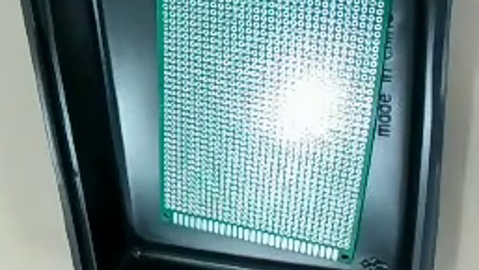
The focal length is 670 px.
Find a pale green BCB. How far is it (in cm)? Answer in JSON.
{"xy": [276, 90], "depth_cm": 22.9}
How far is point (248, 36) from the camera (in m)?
0.224
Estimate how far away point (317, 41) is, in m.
0.216
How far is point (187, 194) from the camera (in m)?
0.261
